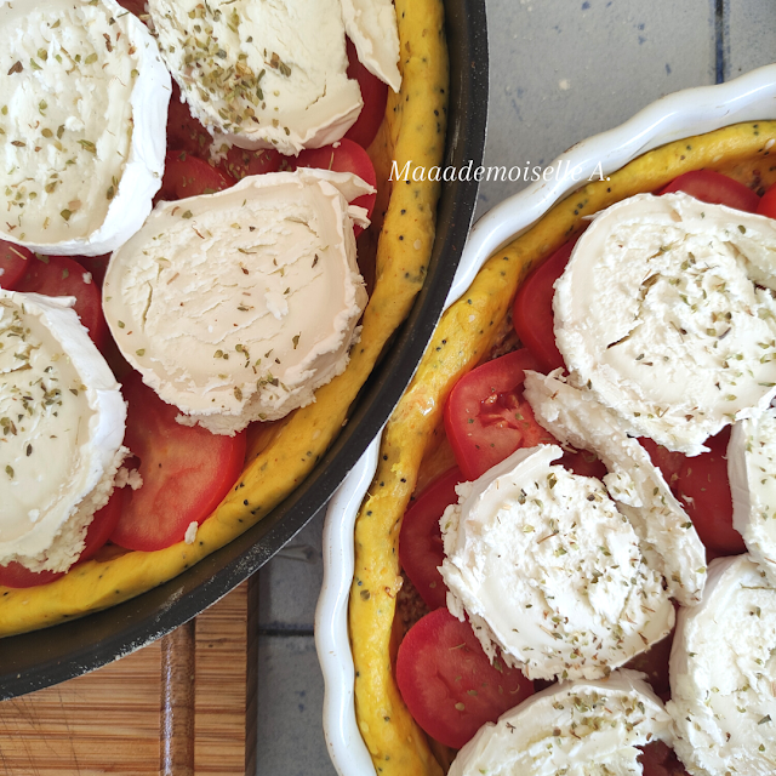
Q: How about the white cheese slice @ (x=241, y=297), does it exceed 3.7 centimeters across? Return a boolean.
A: true
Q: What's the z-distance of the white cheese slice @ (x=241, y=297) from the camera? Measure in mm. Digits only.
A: 207
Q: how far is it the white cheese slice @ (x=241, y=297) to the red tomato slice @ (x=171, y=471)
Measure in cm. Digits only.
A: 4.7
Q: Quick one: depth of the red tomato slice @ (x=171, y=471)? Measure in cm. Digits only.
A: 21.3
